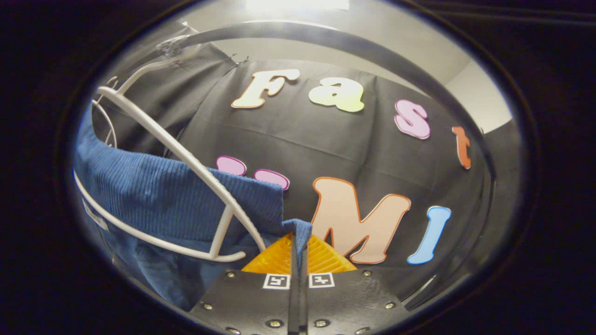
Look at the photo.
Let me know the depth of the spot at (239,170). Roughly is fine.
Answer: 488 millimetres
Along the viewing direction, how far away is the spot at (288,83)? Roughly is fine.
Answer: 587 millimetres
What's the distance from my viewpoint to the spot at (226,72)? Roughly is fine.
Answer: 732 millimetres
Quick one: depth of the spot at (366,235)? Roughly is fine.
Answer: 382 millimetres
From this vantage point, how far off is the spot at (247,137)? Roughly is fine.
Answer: 519 millimetres
